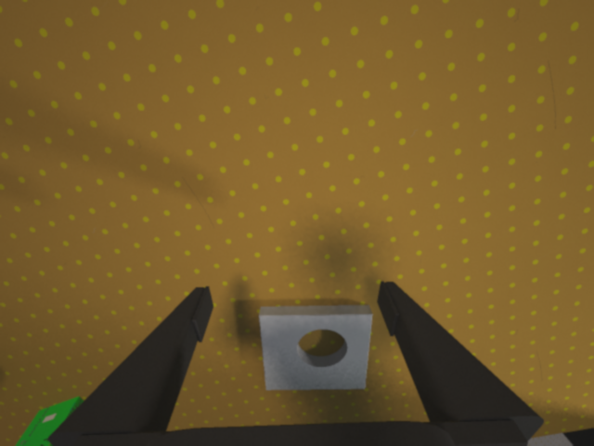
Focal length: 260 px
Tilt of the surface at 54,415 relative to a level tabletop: 80°
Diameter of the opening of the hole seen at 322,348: 0.036m
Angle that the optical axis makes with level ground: 68°
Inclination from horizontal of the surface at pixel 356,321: 0°
